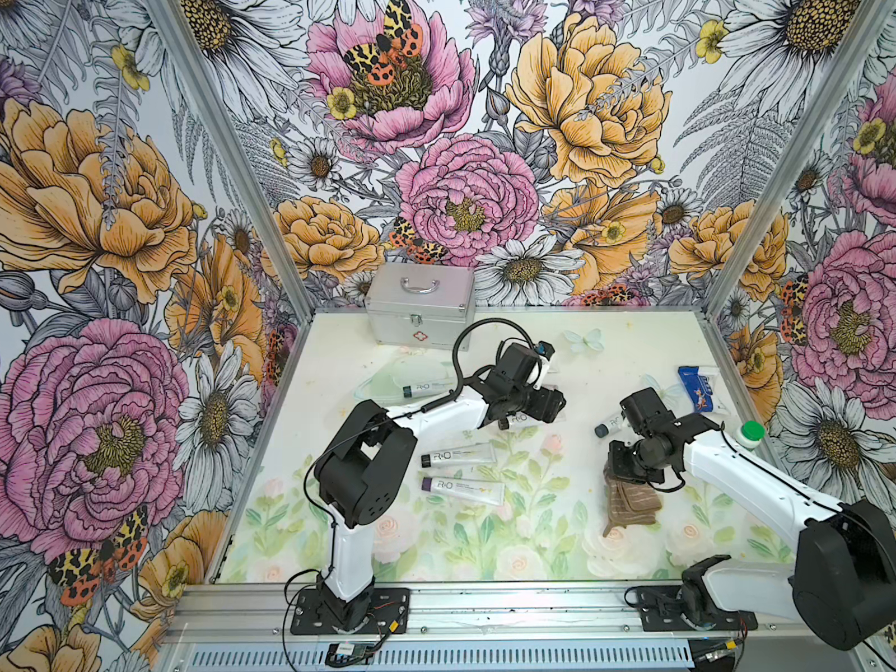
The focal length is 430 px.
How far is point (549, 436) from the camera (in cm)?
98.0
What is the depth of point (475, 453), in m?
0.950
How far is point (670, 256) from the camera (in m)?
1.142
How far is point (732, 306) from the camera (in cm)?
118.1
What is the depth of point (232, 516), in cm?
91.5
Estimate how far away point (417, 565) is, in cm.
80.7
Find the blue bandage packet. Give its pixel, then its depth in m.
(700, 390), 1.021 m
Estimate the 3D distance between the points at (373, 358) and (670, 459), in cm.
78.5
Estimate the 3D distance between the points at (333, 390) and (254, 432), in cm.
20.1
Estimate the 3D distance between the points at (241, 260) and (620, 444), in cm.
90.6
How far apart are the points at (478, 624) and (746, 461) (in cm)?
52.9
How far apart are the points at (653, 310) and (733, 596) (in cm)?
83.0
